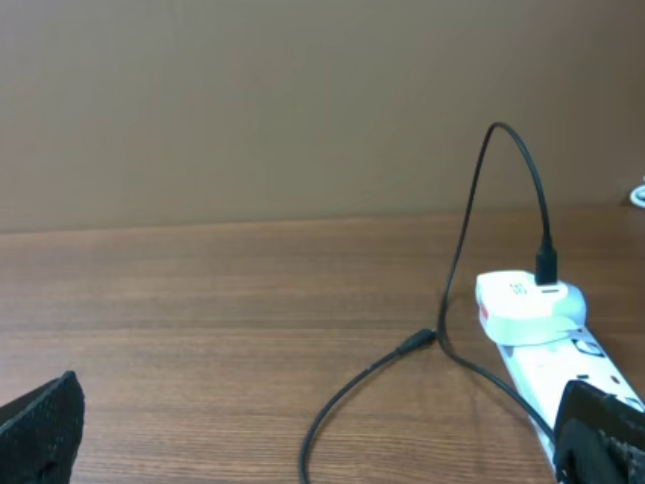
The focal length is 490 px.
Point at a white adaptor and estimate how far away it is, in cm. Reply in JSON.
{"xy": [531, 314], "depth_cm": 33.1}
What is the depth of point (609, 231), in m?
0.530
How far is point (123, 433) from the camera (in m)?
0.342
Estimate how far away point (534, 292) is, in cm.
34.3
